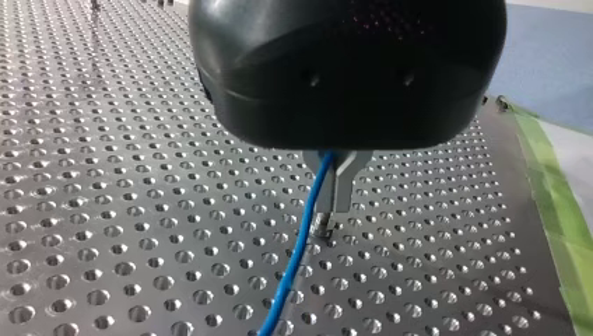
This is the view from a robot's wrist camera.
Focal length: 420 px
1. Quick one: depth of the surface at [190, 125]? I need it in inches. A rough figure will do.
13
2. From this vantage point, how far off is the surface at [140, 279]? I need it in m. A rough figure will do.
0.20
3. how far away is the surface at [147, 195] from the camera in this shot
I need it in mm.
254
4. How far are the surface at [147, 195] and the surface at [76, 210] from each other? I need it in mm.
39
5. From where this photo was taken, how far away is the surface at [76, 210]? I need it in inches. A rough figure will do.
9
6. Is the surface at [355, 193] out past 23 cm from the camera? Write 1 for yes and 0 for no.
1
